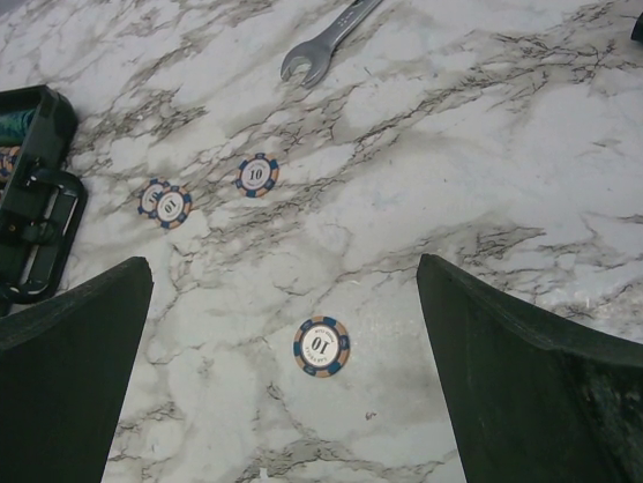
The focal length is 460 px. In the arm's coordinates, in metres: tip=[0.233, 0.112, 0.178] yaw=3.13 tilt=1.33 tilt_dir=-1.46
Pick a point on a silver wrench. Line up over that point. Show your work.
Silver wrench: pixel (315, 52)
Going straight down, the gripper lands at: (407, 337)
Gap right in the picture ~ -0.052 m
Gap up in the picture ~ 0.242 m
Picture right, in the arm's axes = (cos(yaw), sin(yaw)) = (cos(3.13), sin(3.13)) = (-1.000, 0.012)
Picture up, in the arm's axes = (-sin(yaw), cos(yaw)) = (-0.012, -1.000)
Move = gap right * picture right + gap up * picture up = -0.052 * (-1.000, 0.012) + 0.242 * (-0.012, -1.000) = (0.049, -0.243) m
New position = tip + move = (0.233, 0.112) + (0.049, -0.243) = (0.282, -0.131) m
Length of the move = sqrt(0.049**2 + (-0.243)**2) = 0.248 m
Lined up to begin with (within 0.02 m)? 0.248 >= 0.02, so no
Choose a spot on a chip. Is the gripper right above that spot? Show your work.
Chip: pixel (320, 339)
Going straight down, the gripper lands at: (407, 337)
Gap right in the picture ~ -0.060 m
Gap up in the picture ~ 0.003 m
Picture right, in the arm's axes = (cos(yaw), sin(yaw)) = (cos(3.13), sin(3.13)) = (-1.000, 0.012)
Picture up, in the arm's axes = (-sin(yaw), cos(yaw)) = (-0.012, -1.000)
Move = gap right * picture right + gap up * picture up = -0.060 * (-1.000, 0.012) + 0.003 * (-0.012, -1.000) = (0.060, -0.004) m
New position = tip + move = (0.233, 0.112) + (0.060, -0.004) = (0.293, 0.108) m
Length of the move = sqrt(0.060**2 + (-0.004)**2) = 0.060 m
Lined up (within 0.02 m)? 0.060 >= 0.02, so no
